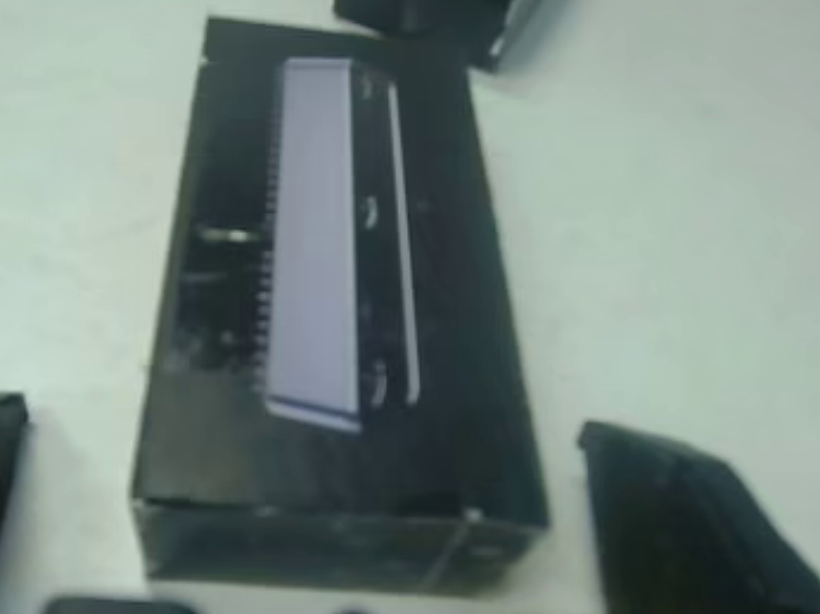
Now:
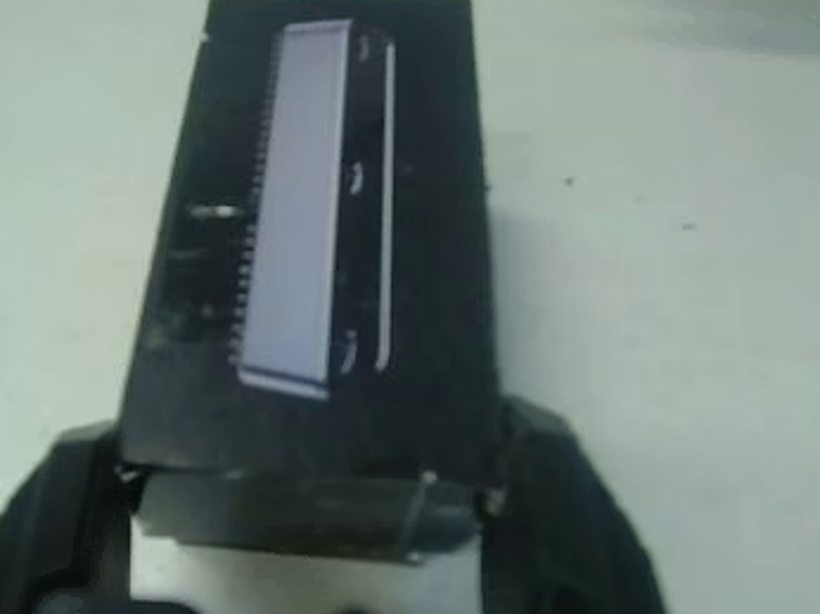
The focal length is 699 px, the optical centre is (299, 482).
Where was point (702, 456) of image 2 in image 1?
[699, 107]
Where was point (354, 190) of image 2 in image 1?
moved
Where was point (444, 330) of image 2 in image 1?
moved
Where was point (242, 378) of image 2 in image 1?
moved
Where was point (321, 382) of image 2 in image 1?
moved
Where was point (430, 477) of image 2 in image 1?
moved
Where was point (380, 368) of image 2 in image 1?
moved
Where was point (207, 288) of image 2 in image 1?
moved
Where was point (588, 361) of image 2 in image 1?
[641, 46]
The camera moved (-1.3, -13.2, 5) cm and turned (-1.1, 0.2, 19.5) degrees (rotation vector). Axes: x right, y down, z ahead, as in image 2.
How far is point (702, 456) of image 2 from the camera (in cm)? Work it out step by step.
Same point in image 1: (699, 107)
Lens distortion: small
With the camera's turn undone = (699, 107) rotated by (1.1, -0.2, -19.5) degrees = (549, -23)
Shift in y = -23 − 456 = -479 px
Pixels from centre = -23 − 482 = -505 px
Depth = (focal length × move down − pixels from centre × move ahead) / shift = (699 × (-13.2) − (-505) × 5) / (-479) = (-9226.8 − (-2525)) / (-479) = -6701.8 / (-479) = 14.0 cm
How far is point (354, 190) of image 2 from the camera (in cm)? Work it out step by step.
Same point in image 1: it moved, so can't triangulate
Depth ≈ 11.4 cm
